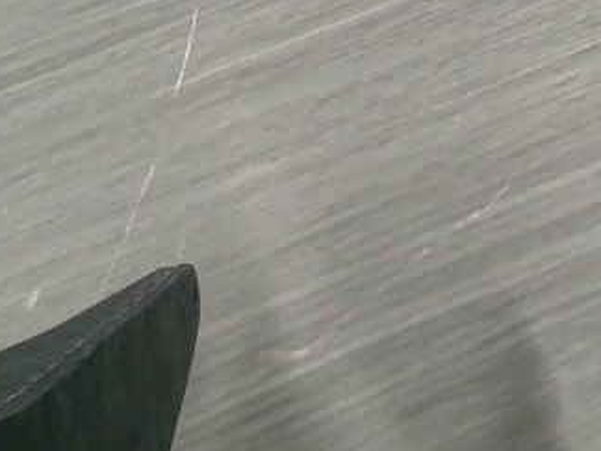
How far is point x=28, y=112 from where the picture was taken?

23.9 centimeters

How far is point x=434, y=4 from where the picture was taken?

23.5 centimeters

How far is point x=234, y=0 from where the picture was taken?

24.5 centimeters

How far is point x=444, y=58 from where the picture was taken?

22.7 centimeters

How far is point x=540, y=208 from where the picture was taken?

20.5 centimeters

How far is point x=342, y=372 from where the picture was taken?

19.7 centimeters

